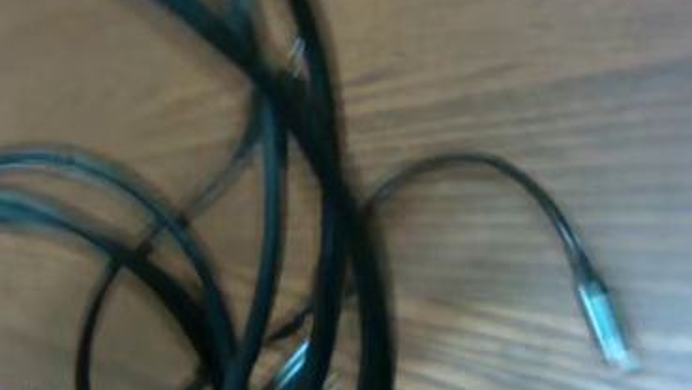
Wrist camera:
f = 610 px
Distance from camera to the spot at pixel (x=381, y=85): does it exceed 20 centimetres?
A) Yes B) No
A
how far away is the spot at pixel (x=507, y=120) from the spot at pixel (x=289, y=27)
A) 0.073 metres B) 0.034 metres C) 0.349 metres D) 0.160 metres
D
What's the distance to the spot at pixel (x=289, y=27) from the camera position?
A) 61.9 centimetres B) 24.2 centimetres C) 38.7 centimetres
C
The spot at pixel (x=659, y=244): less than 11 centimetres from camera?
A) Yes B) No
B
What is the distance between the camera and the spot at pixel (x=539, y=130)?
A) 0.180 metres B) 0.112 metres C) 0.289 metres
C
